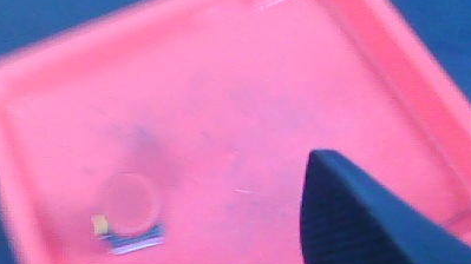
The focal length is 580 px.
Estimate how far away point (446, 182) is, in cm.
43.2
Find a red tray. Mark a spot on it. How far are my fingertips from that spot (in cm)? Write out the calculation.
Where the fingertips would meet: at (153, 191), depth ≈ 12.0 cm
Red tray: at (203, 90), depth ≈ 47.5 cm
Forward = object depth − fingertip depth = 47.5 − 12.0 = 35.5 cm
Right of the fingertips ≈ 4.2 cm
Down from the fingertips ≈ 0.6 cm
Total distance = √(forward² + right² + down²) = √(35.5² + 4.2² + 0.6²) = 35.8 cm
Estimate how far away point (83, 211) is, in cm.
42.7
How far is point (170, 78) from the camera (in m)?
0.481
